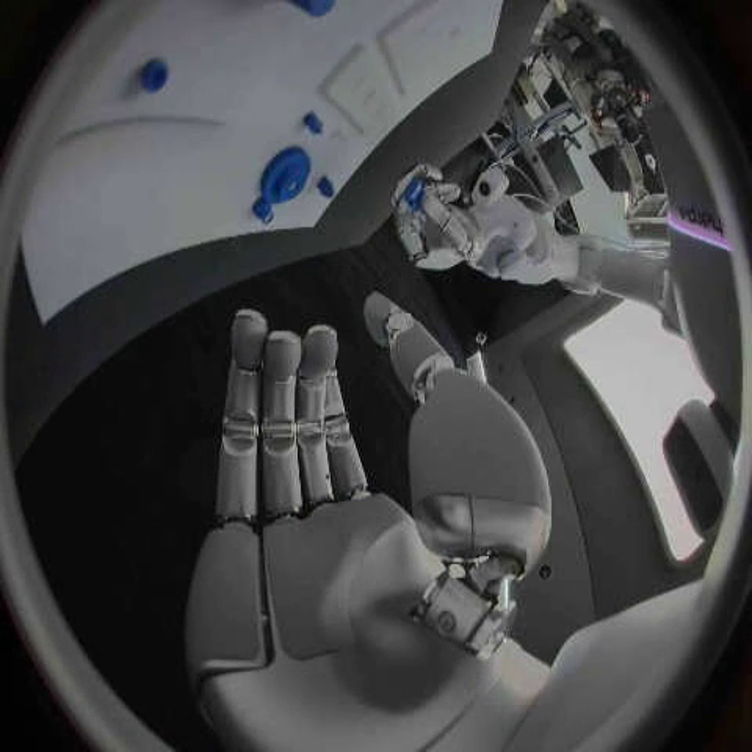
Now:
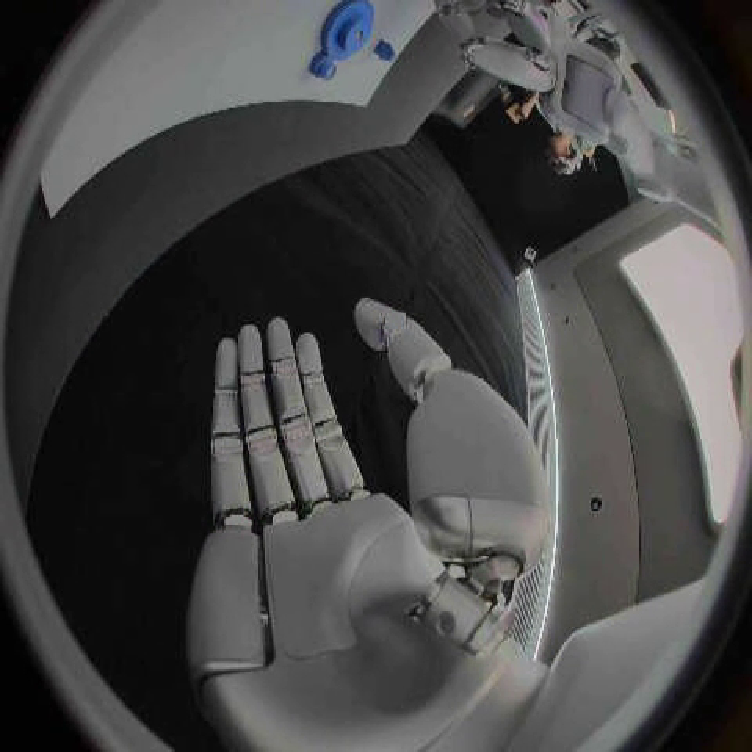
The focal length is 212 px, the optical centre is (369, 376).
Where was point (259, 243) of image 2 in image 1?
[218, 320]
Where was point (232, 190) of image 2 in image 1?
[188, 302]
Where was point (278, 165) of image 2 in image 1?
[230, 279]
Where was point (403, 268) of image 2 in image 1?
[352, 358]
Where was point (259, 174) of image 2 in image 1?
[212, 288]
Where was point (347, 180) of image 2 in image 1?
[309, 267]
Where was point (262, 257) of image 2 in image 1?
[219, 335]
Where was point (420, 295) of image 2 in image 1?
[367, 384]
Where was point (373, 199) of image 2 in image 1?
[332, 287]
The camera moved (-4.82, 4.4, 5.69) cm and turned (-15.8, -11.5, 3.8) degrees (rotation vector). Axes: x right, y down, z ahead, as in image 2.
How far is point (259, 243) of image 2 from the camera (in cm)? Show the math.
Same point in image 1: (218, 320)
Lens distortion: too large to triangulate
Depth ≈ 53.8 cm
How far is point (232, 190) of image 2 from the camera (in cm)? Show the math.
Same point in image 1: (188, 302)
Lens distortion: too large to triangulate
Depth ≈ 18.0 cm
